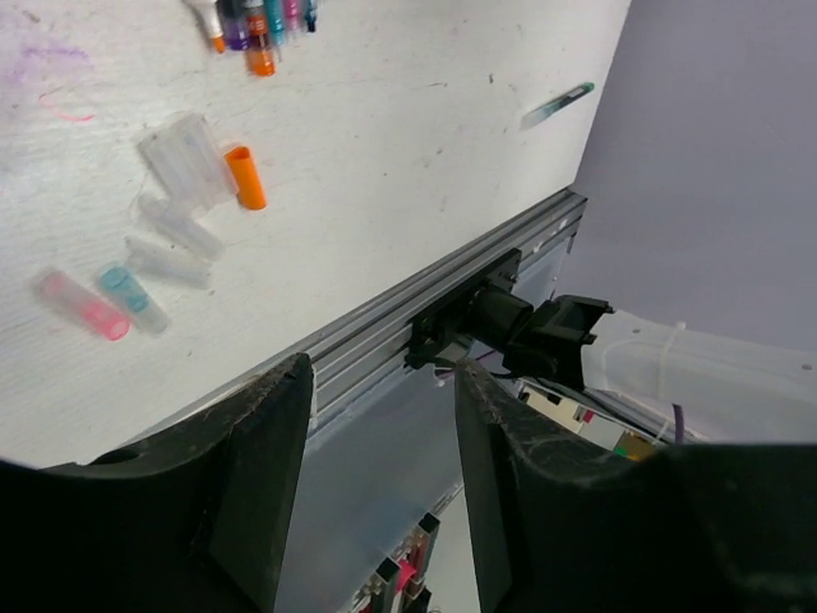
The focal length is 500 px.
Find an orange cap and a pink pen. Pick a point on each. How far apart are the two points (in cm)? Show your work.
Orange cap: pixel (239, 158), depth ≈ 24.1 cm
Pink pen: pixel (81, 305), depth ≈ 21.4 cm
Difference in the image plane ≈ 9.3 cm
Depth difference = 24.1 - 21.4 = 2.7 cm
Distance = √(difference in the image plane² + depth difference²) = √(9.3² + 2.7²) = 9.7 cm
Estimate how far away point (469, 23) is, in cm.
33.6
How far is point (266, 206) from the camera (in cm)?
25.8
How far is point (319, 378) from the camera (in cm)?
40.0
